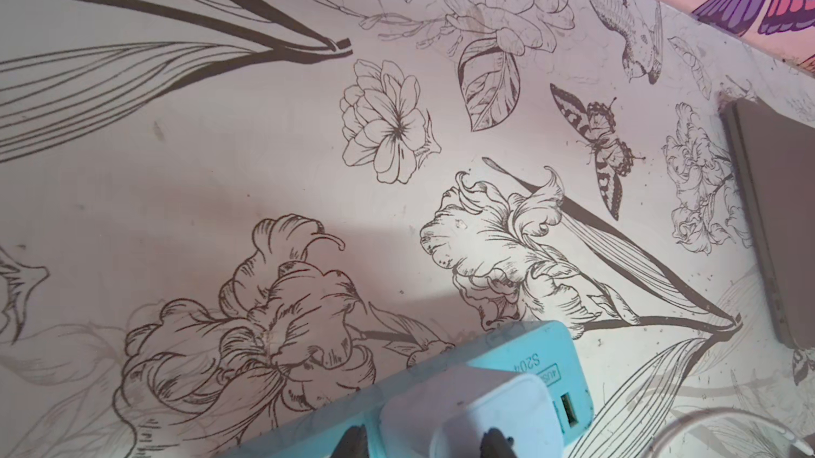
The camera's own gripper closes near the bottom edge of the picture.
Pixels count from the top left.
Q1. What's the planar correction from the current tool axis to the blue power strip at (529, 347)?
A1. right 0.047 m, down 0.024 m

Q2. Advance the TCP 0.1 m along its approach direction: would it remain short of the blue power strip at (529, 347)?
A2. no

